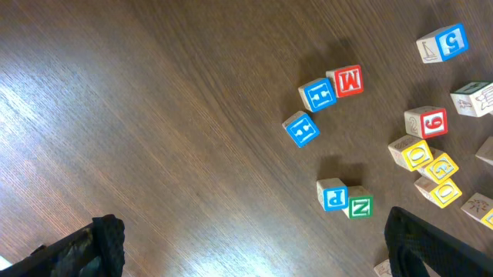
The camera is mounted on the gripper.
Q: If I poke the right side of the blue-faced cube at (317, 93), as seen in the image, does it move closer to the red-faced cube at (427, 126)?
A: No.
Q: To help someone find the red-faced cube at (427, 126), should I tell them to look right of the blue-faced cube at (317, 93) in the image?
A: Yes.
